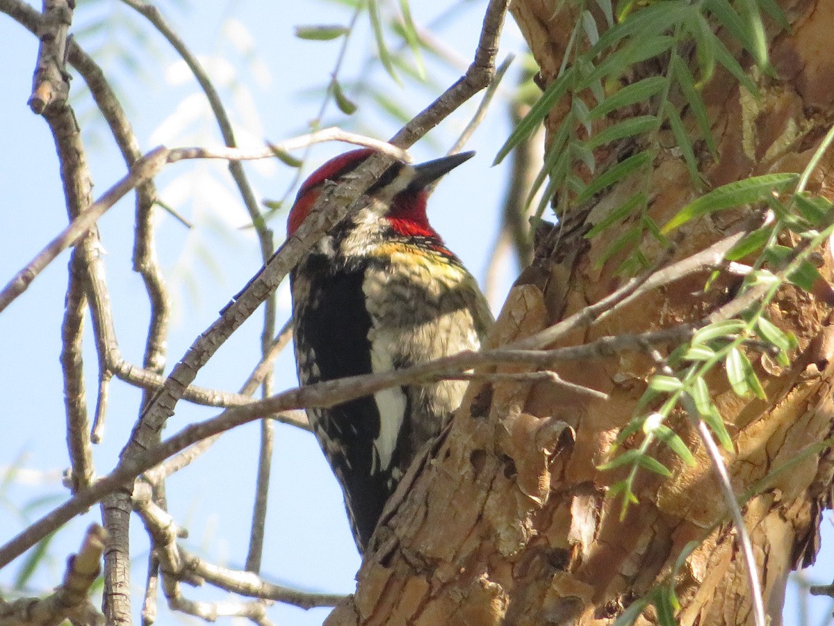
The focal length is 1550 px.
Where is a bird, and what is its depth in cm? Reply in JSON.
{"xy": [380, 325], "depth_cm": 58.7}
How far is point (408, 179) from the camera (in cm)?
67.1
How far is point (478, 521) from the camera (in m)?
0.438
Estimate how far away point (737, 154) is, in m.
0.433
